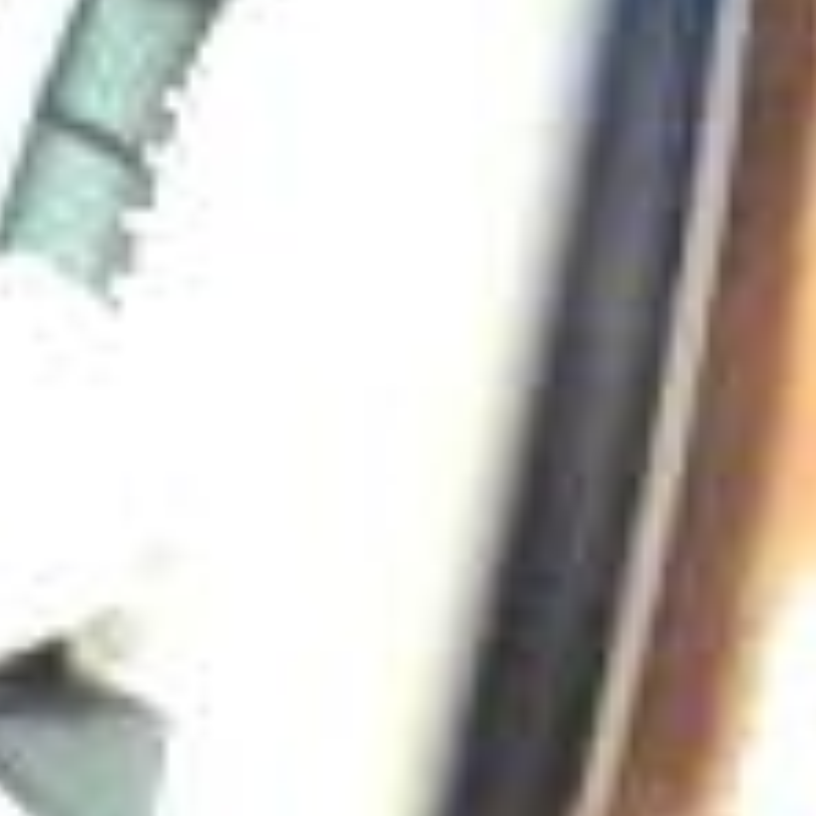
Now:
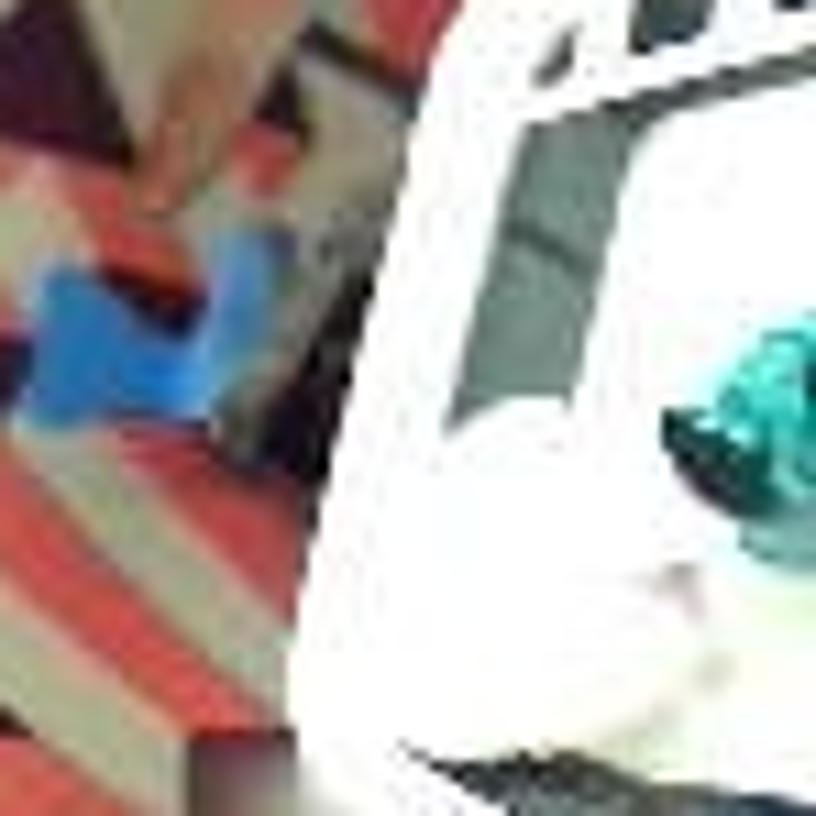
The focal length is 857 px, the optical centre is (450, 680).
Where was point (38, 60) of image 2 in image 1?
out of view
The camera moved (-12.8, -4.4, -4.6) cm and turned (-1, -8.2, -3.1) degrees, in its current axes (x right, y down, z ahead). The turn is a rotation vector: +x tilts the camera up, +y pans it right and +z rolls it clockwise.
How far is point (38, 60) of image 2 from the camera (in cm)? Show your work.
Same point in image 1: out of view, so can't triangulate
Estimated depth: about 183.6 cm
